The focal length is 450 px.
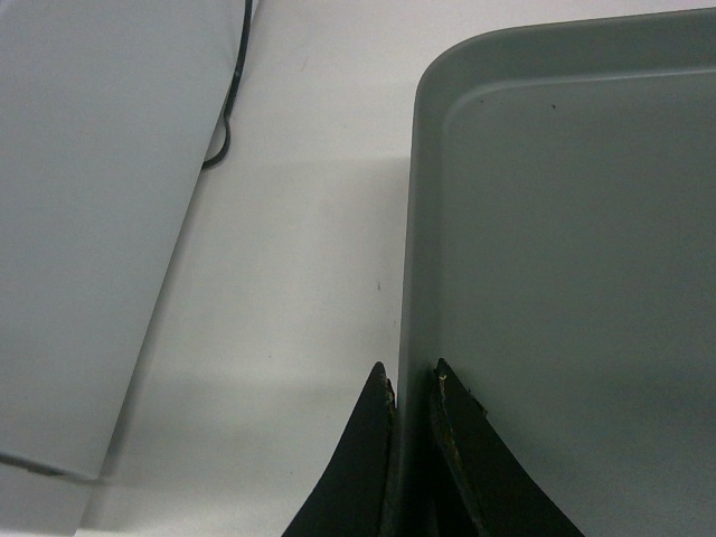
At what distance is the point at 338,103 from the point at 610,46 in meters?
0.170

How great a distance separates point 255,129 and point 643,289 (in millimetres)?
238

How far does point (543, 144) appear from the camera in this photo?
0.465 ft

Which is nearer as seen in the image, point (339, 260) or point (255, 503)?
point (255, 503)

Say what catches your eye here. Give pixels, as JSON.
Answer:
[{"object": "pale grey box", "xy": [91, 223]}, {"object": "black cable", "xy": [227, 129]}]

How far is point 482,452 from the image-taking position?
2.84 inches

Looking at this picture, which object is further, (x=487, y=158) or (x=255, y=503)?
(x=255, y=503)

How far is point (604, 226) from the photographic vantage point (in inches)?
4.78

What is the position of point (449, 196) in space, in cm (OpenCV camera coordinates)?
(2.5, -2.4, 13.4)

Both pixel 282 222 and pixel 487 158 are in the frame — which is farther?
pixel 282 222

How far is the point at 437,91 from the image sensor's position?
0.490 ft

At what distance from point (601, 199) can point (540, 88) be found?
0.051 metres

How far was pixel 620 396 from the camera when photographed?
3.89 inches

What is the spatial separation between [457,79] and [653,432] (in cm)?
11.9

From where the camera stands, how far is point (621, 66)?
0.488ft

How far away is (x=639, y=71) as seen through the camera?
148 millimetres

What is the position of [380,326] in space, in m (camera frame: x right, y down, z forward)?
(0.006, 0.022, 0.203)

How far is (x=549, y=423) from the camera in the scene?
98 millimetres
